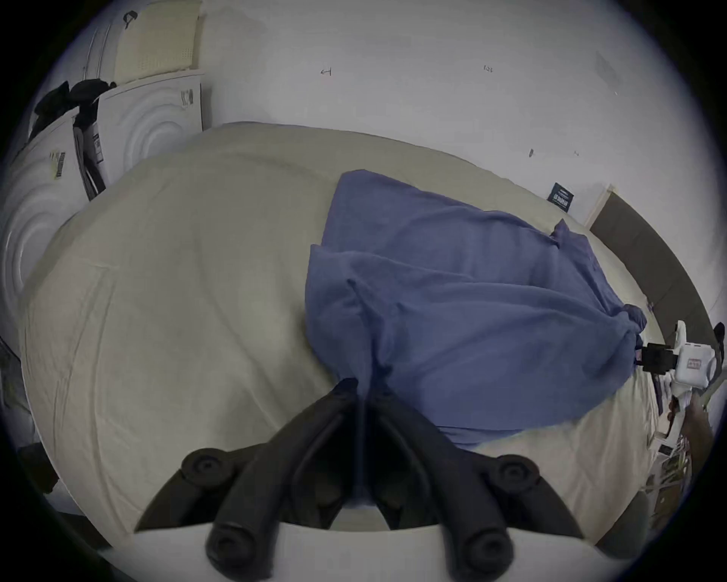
From the viewpoint of this photo, point <379, 110> is 68.6 cm away.
The camera depth at point <249, 166> is 29.7 cm.
The camera sees point <325, 206> at a depth of 23.5 cm.
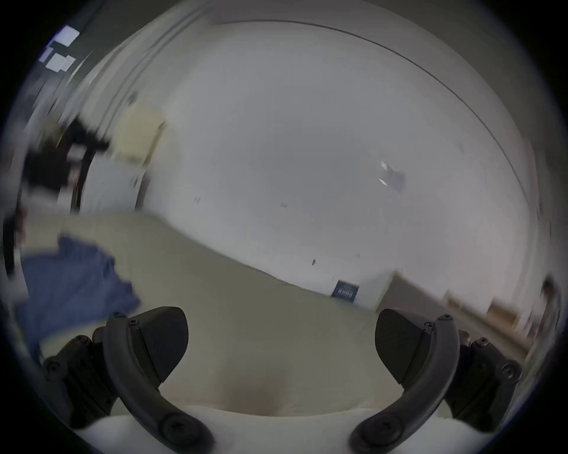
From the viewpoint of this photo, point <215, 248> is 116.6 cm away.
The camera depth at point <251, 234> is 114.1 cm.
The camera sees point <379, 131> at a depth of 100.8 cm.
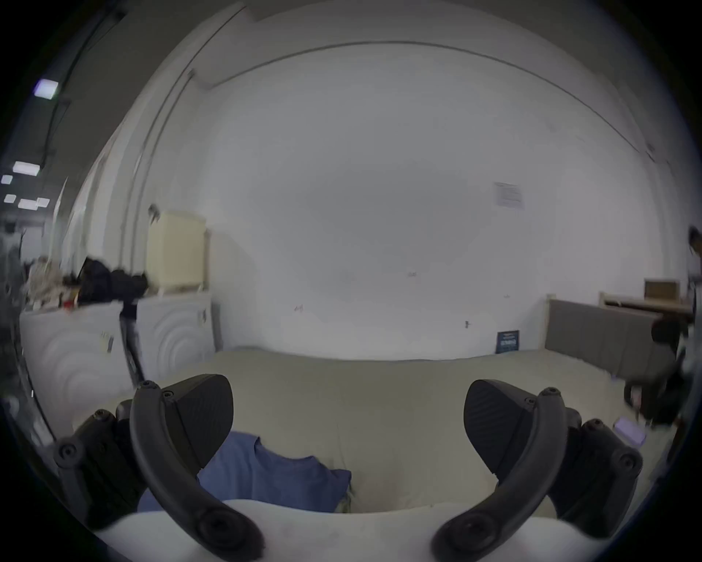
From the viewpoint of this photo, point <339, 263> is 114.4 cm away.
The camera depth at point <357, 289> is 113.0 cm.
The camera sees point <248, 303> at a depth of 122.0 cm.
